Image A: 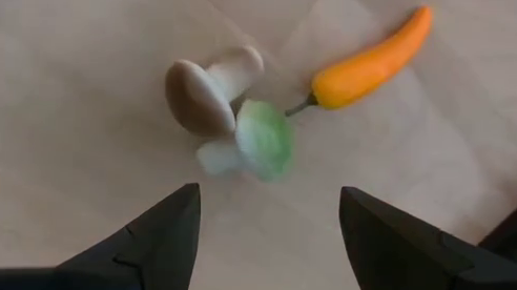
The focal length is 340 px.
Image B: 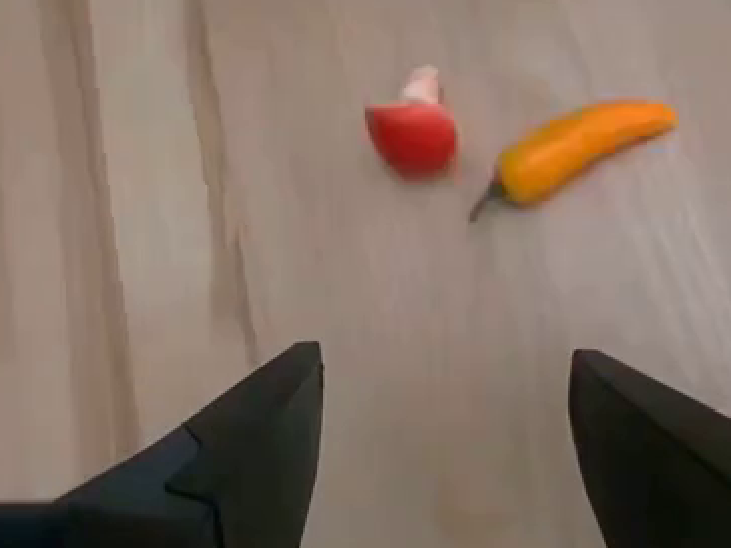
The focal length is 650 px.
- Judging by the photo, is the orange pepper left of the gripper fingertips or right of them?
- Right.
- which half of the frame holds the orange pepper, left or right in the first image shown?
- Right.
